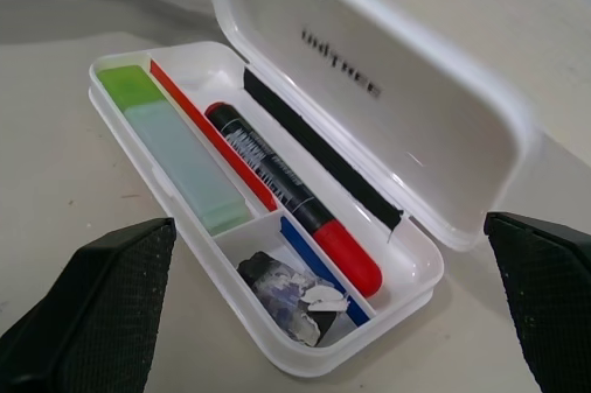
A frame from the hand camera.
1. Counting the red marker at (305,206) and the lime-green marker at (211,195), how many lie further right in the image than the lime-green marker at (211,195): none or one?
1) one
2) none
1)
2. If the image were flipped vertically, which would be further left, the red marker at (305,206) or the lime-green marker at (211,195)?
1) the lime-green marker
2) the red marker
1)
